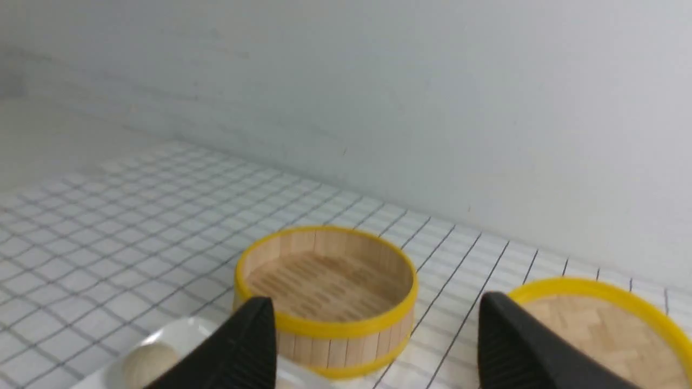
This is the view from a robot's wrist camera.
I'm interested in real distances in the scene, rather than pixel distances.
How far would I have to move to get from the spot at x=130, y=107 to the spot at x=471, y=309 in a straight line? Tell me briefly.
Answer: Close to 1004 mm.
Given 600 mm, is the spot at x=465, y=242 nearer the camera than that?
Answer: no
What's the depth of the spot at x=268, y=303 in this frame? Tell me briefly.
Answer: Somewhere near 111 mm.
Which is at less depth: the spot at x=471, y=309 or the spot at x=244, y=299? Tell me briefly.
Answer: The spot at x=244, y=299 is closest.
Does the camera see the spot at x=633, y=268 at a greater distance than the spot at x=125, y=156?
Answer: no
